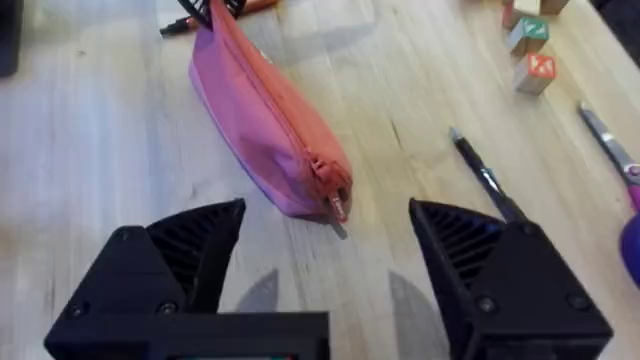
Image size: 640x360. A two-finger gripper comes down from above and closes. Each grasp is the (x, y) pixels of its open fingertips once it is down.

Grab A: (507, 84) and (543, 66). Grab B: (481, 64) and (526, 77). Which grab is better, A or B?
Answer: A

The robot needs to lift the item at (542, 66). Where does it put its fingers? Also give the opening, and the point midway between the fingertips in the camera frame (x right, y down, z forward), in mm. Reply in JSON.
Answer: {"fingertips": [[497, 63], [562, 95]], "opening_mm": 79, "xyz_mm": [232, -108, 415]}

